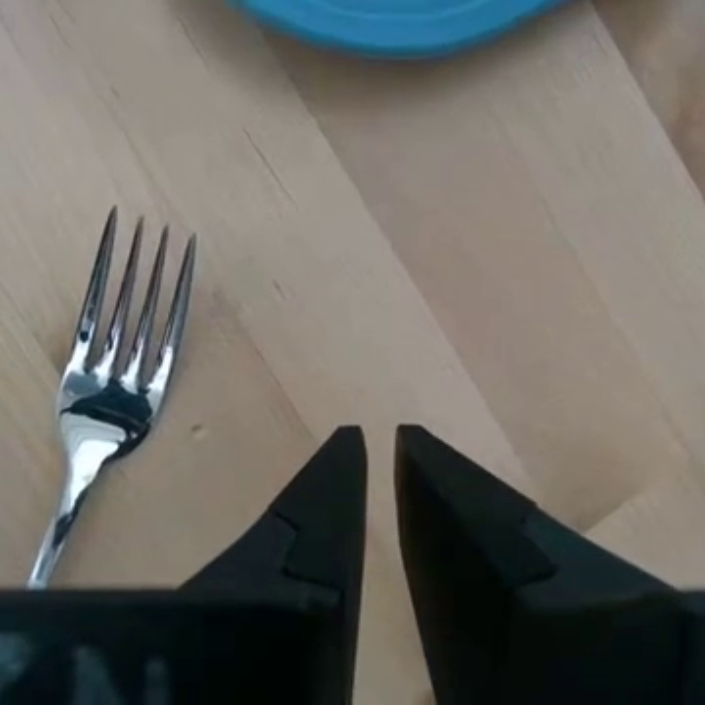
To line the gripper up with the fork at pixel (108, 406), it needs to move 7 centimeters left.
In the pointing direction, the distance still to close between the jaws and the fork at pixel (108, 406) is 5 centimeters.
